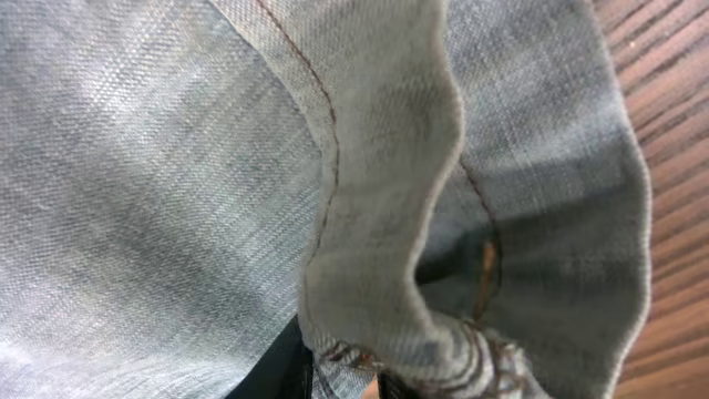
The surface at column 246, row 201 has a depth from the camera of 3.2 inches.
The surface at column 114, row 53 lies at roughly 2.5 inches from the camera.
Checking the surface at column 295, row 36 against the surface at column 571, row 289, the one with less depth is the surface at column 295, row 36.
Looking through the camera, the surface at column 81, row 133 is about 2.7 inches away.
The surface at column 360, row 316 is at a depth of 2.9 inches.
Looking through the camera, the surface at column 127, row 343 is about 3.8 inches away.
